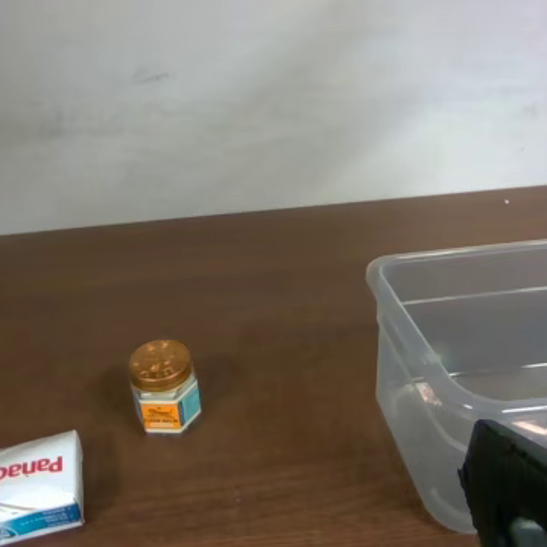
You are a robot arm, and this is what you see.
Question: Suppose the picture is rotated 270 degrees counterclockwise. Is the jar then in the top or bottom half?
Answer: top

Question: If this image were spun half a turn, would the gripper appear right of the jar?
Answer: no

